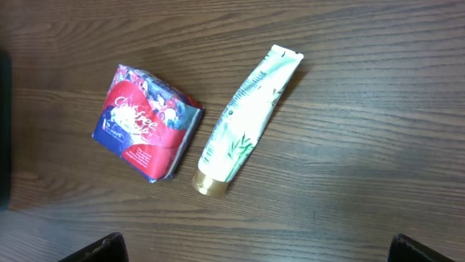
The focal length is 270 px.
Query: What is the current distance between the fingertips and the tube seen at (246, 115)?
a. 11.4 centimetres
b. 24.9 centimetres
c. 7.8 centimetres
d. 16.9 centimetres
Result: b
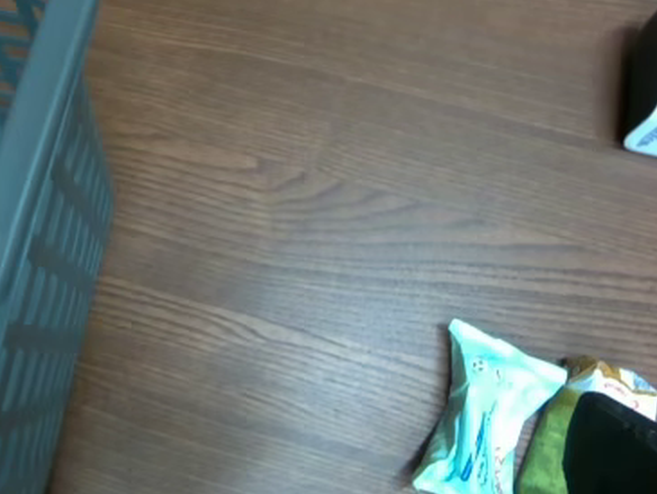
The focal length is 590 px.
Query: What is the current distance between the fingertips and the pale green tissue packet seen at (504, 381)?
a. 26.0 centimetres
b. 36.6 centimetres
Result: b
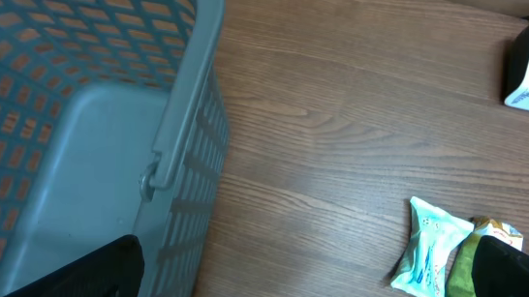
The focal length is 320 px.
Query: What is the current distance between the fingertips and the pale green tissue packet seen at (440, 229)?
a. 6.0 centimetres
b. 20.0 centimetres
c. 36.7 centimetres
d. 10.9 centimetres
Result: c
